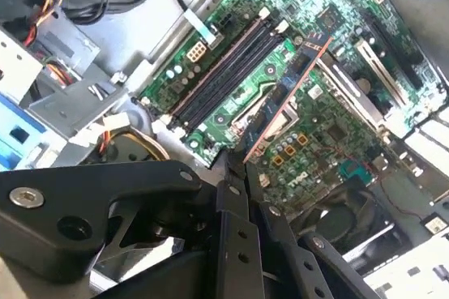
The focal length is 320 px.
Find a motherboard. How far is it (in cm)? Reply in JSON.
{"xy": [374, 85], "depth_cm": 33.8}
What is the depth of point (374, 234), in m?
0.264
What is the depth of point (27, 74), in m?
0.202
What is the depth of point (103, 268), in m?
0.286
